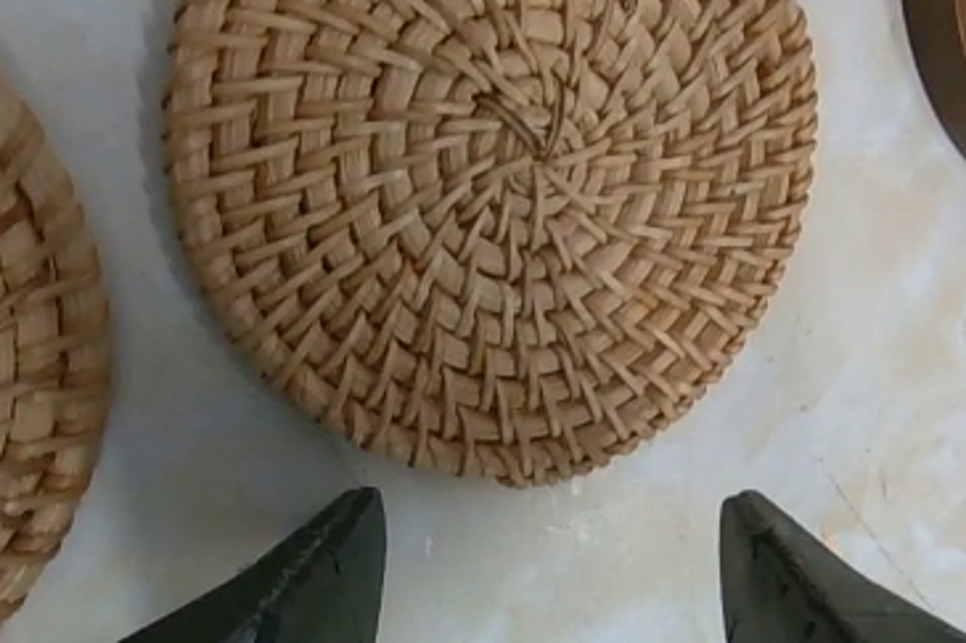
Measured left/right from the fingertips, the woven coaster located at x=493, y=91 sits 0.8 centimetres left.
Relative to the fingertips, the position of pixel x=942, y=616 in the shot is lower.
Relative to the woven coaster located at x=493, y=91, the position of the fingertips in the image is lower.
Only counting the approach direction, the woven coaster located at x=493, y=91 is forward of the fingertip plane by 3.9 centimetres.
